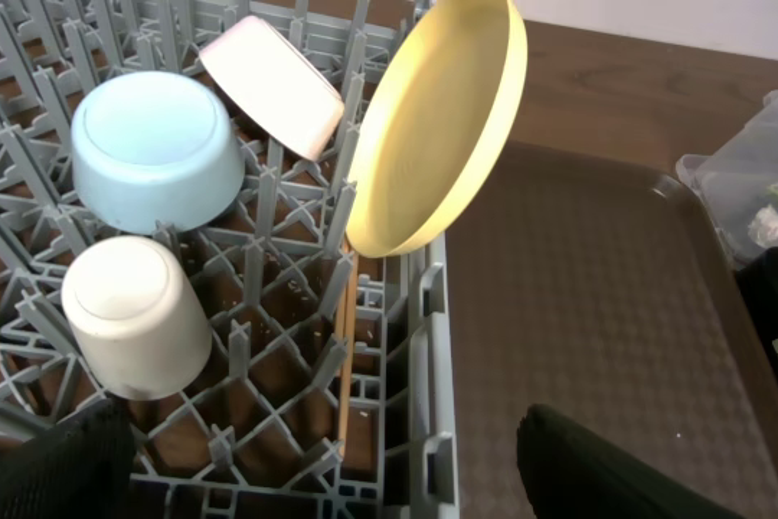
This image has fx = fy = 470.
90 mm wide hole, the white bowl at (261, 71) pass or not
yep
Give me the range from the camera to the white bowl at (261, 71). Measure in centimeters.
about 31.4 cm
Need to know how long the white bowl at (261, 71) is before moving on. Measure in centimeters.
about 10.2 cm
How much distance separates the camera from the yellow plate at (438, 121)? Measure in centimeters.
about 32.4 cm
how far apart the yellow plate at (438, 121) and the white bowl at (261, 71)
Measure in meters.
about 0.126 m
